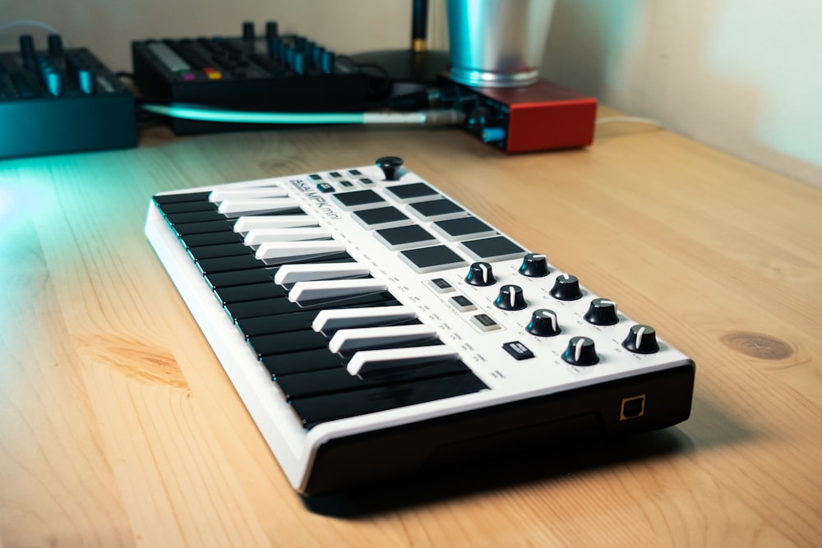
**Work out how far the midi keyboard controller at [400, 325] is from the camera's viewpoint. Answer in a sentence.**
The camera sees the midi keyboard controller at [400, 325] at a depth of 0.665 meters.

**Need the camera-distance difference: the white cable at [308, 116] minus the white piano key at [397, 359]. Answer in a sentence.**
The range offset of the white cable at [308, 116] beyond the white piano key at [397, 359] is 0.486 meters.

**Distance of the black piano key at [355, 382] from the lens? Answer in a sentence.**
Along the camera's viewing axis, the black piano key at [355, 382] is 0.612 meters out.

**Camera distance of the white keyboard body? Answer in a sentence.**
Along the camera's viewing axis, the white keyboard body is 0.674 meters out.

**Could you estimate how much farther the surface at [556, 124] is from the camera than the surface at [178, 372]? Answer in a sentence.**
Along the optical axis, the surface at [556, 124] lies beyond the surface at [178, 372] by 0.374 meters.

